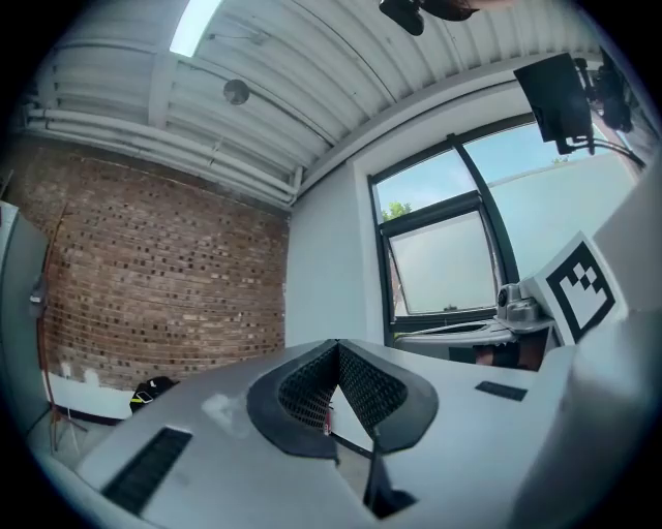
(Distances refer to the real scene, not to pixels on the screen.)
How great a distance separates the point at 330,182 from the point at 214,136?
4.552ft

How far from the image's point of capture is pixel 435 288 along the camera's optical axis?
48.53 inches

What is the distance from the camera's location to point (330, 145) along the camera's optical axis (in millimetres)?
1483

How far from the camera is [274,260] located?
182.8cm

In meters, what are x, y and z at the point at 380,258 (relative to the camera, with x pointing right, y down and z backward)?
(0.391, -0.044, -1.309)

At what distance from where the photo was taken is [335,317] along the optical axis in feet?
3.967

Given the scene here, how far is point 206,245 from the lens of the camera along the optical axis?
1286 millimetres

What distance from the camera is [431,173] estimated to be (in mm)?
1177

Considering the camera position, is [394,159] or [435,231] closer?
[435,231]

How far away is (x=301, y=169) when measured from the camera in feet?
5.885

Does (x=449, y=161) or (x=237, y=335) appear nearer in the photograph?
(x=449, y=161)

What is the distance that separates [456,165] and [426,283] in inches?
42.60

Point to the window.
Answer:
[444,270]

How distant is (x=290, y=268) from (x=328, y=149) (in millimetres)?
1467

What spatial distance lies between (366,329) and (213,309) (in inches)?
54.26

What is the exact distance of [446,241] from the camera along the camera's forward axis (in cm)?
111.4

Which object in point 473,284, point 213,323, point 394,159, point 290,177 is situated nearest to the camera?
point 473,284

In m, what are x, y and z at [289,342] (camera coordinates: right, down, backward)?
(-0.515, 0.895, -1.633)
